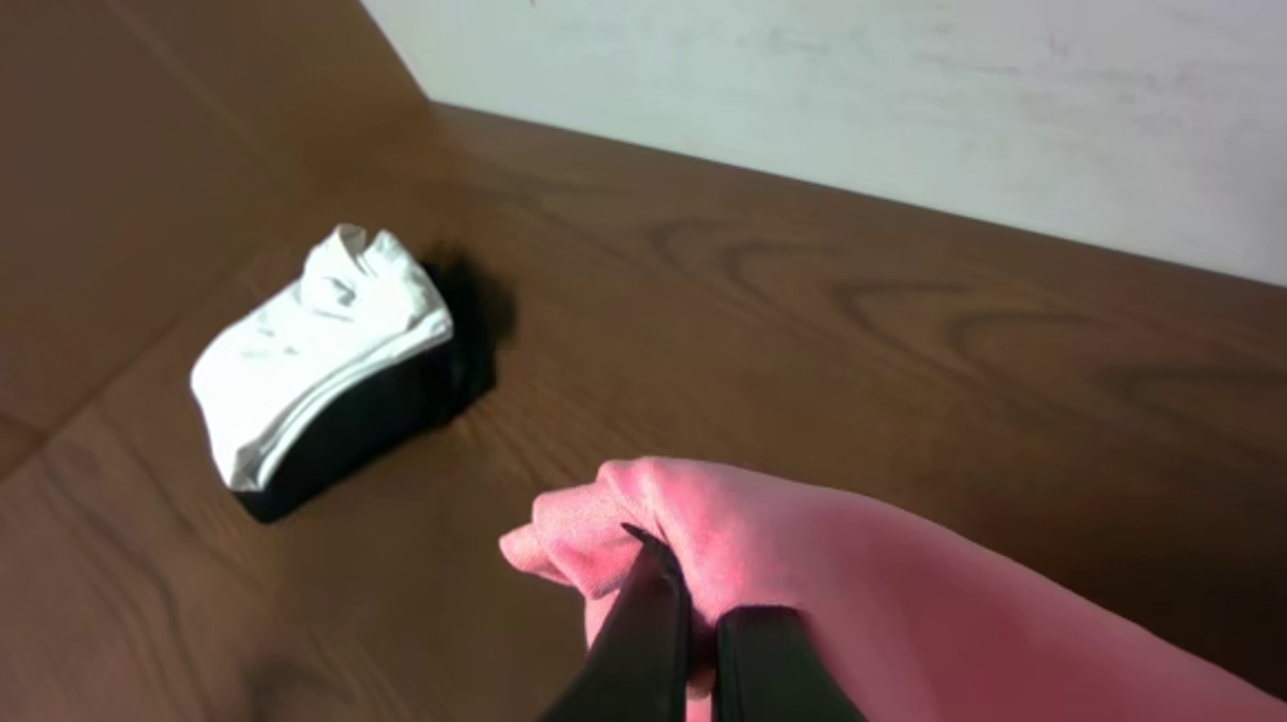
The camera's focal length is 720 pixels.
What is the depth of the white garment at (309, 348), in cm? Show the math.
Real size ≈ 21.7 cm
Edge pixels: (209, 430), (416, 263)
Size in pixels = √((416 − 209)² + (430 − 263)²) = 266 px
Depth = focal length × real size ÷ size in pixels = 720 × 21.7 ÷ 266 = 58.7 cm
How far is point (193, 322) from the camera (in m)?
0.84
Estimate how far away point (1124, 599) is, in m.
0.38
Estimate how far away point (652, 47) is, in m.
0.64
